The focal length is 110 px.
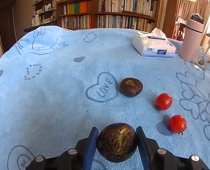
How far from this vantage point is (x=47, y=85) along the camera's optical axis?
212 millimetres

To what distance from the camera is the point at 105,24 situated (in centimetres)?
136.3

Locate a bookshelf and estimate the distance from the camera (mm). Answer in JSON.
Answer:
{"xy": [110, 12], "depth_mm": 1216}

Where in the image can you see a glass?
(203, 60)

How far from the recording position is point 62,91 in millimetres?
200

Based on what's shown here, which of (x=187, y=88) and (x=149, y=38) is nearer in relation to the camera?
(x=187, y=88)

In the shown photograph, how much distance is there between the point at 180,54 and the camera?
35.5cm

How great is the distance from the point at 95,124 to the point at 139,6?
1336 mm

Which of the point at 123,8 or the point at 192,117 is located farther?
the point at 123,8

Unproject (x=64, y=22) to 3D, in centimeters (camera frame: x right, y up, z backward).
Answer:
(-71.8, 110.3, -167.9)

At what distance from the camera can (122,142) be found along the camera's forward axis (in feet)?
0.30

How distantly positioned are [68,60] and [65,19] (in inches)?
71.89

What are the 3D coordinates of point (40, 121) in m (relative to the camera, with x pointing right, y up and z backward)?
(-0.102, -0.052, -0.151)

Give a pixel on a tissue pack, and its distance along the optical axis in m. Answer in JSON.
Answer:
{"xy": [153, 45], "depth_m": 0.300}

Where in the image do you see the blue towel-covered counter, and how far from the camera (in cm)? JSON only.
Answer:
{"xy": [47, 99], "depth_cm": 18.6}

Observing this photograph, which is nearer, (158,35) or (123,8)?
(158,35)

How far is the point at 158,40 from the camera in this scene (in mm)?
310

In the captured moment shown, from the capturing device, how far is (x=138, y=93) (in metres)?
0.18

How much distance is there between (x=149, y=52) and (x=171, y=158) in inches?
11.92

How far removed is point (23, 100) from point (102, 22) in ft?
4.84

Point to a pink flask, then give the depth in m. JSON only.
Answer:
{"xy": [191, 40], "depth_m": 0.287}

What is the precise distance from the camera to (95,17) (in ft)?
4.47
